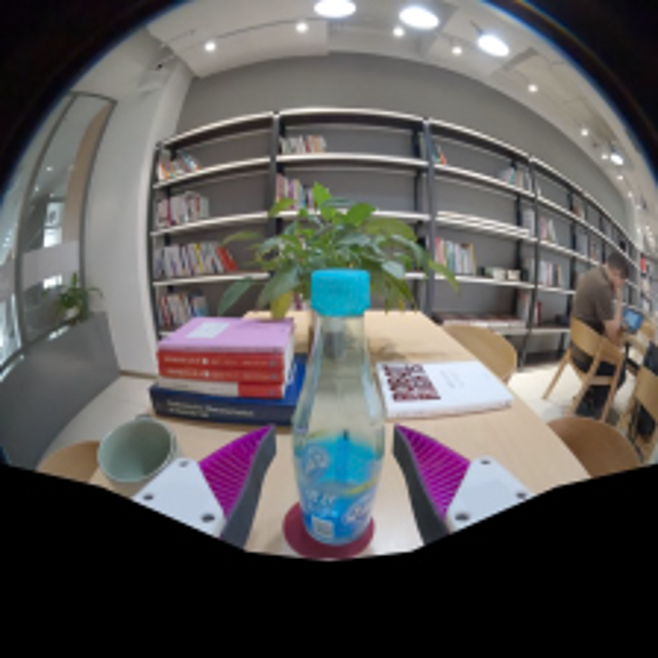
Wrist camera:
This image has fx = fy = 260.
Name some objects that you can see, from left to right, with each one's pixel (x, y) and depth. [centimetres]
- dark blue book: [168, 403], 33.0 cm
- pink book: [201, 333], 37.3 cm
- red book: [215, 389], 33.3 cm
- red book: [224, 257], 178.5 cm
- red book: [259, 377], 33.0 cm
- red book: [277, 362], 32.7 cm
- clear plastic bottle: [339, 415], 12.8 cm
- white book: [409, 389], 40.9 cm
- wooden chair: [480, 342], 81.8 cm

